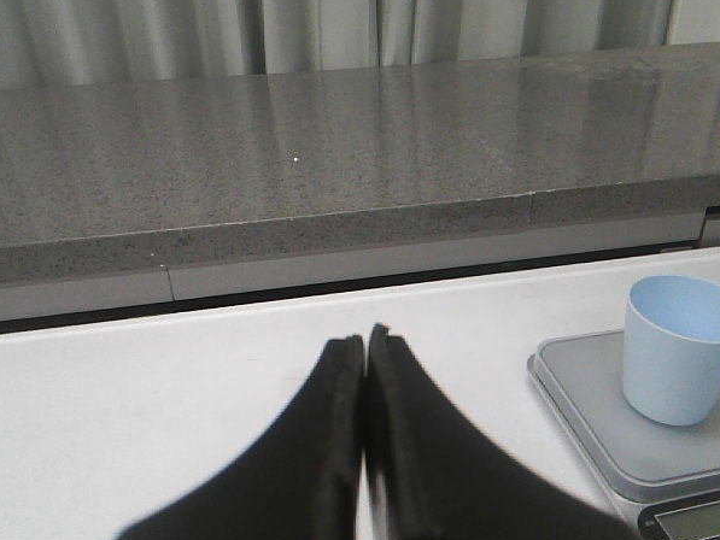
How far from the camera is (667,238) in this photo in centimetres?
67.8

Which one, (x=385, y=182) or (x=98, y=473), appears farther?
(x=385, y=182)

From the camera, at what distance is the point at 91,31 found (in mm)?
1033

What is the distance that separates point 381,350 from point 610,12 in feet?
4.24

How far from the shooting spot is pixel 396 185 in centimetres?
63.0

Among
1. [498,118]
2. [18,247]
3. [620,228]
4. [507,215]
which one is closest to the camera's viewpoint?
[18,247]

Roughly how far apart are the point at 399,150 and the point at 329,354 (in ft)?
2.07

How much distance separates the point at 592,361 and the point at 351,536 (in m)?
0.43

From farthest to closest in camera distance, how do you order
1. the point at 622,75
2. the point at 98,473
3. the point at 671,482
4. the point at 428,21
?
the point at 428,21
the point at 622,75
the point at 98,473
the point at 671,482

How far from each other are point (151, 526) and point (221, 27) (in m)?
1.13

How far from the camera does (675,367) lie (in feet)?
1.23

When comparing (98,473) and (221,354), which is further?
(221,354)

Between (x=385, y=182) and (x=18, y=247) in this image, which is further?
(x=385, y=182)

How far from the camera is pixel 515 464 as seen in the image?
0.07 meters

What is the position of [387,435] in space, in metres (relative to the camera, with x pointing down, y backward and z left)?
(0.024, -0.088, -0.004)

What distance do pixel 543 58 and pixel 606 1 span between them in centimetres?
18.2

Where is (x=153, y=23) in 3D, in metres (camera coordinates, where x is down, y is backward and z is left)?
(-0.437, -1.035, 0.365)

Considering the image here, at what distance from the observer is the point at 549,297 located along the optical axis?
611 millimetres

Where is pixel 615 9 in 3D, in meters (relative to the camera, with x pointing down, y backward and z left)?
(-0.528, -1.175, -0.517)

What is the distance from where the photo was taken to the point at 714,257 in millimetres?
666

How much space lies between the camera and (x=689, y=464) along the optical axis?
15.16 inches

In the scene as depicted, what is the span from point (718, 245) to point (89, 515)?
69.2 centimetres

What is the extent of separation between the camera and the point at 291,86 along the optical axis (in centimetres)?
102.0
